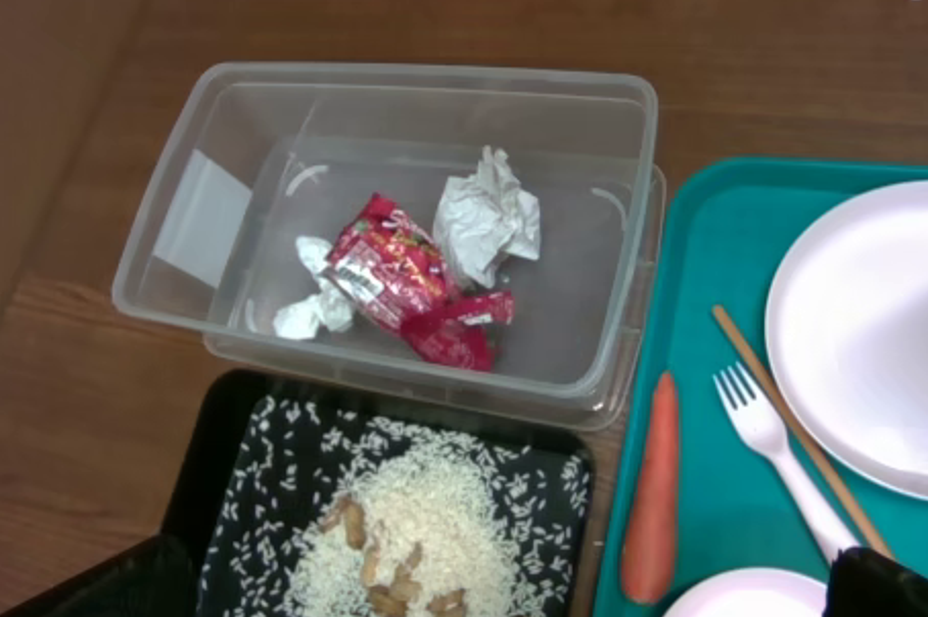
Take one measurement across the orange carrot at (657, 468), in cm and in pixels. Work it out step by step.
True size ≈ 13.2 cm
Edges: (644, 604), (667, 372)
Size in the image = √((667 - 644)² + (604 - 372)²) = 233 px
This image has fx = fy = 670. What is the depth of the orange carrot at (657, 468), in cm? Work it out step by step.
Distance from the camera = focal length × true size / size in the image = 670 × 13.2 / 233 = 38.0 cm
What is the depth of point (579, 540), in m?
0.39
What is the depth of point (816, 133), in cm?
43.8
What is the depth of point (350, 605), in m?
0.41
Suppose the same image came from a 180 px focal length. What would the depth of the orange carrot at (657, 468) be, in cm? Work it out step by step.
Distance from the camera = focal length × true size / size in the image = 180 × 13.2 / 233 = 10.2 cm
